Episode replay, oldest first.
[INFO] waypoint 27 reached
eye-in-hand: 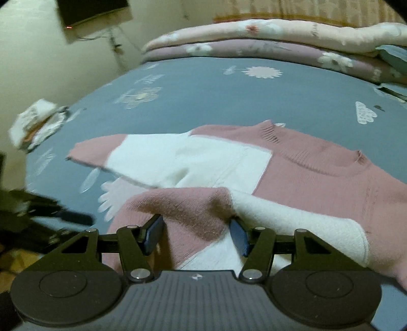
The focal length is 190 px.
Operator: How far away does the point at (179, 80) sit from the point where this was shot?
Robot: Approx. 68.4 cm.
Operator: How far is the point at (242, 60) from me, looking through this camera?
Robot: Approx. 75.2 cm.
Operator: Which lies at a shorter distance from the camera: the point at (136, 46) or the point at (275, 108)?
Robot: The point at (275, 108).
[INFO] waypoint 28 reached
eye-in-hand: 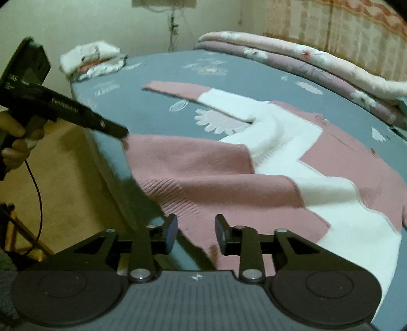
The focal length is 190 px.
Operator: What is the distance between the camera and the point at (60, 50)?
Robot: Approx. 107.4 cm.
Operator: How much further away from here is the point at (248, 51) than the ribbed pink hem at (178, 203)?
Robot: Approx. 89.0 cm.
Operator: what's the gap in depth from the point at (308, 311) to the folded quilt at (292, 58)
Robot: Approx. 86.7 cm.
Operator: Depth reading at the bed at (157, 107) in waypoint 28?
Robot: Approx. 46.8 cm.
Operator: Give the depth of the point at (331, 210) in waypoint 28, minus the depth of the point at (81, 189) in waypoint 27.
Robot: -13.2 cm.
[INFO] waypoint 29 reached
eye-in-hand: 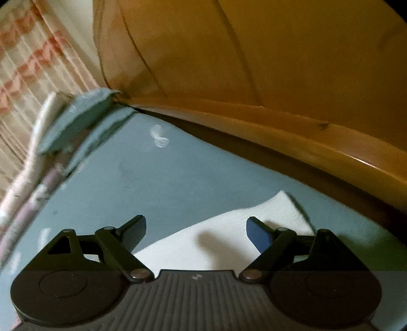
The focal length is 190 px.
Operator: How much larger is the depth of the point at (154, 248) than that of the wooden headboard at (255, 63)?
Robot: Approx. 5.4 cm.
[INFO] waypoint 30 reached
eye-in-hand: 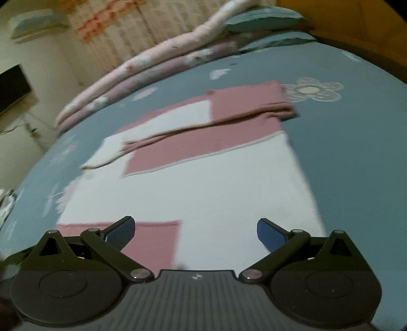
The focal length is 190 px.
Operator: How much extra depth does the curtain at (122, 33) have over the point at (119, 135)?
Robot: Approx. 138.2 cm.
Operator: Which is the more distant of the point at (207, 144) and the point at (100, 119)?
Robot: The point at (100, 119).
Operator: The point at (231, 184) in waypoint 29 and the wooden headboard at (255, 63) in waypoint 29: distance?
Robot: Approx. 11.7 cm.
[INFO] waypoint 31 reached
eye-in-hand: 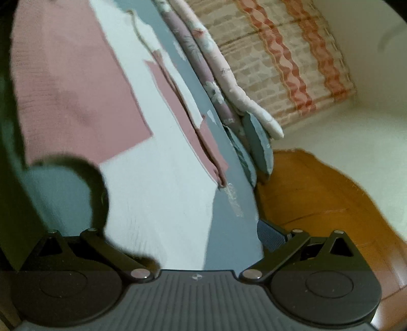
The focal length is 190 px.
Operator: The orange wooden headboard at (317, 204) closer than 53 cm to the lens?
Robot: No.
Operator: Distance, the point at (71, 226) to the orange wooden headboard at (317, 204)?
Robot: Approx. 97.7 cm.
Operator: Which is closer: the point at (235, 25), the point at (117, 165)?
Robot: The point at (117, 165).
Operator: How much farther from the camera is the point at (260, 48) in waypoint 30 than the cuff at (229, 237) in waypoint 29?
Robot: 58.9 cm.
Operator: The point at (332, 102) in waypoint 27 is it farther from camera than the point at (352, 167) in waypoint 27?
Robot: Yes.
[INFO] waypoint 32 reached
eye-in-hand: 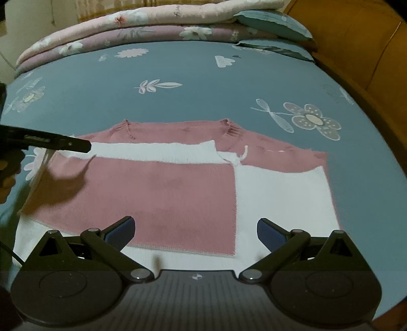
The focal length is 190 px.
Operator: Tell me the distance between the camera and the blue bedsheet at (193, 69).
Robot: Approx. 52.3 cm.
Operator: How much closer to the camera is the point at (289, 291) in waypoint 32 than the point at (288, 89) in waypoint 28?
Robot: 60.2 cm.
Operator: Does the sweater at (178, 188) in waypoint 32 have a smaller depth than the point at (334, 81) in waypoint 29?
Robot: No.
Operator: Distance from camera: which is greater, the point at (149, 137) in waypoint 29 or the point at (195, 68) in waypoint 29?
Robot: The point at (149, 137) in waypoint 29.
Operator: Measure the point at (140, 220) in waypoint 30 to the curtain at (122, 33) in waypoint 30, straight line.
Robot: Approx. 271.7 cm.
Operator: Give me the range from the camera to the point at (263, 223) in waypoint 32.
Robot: Approx. 12.0 cm.
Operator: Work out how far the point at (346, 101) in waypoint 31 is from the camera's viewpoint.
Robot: Approx. 205.0 cm.
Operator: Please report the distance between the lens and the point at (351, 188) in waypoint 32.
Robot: Approx. 26.3 cm.
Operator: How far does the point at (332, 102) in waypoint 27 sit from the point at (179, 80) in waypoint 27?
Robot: Approx. 55.7 cm.
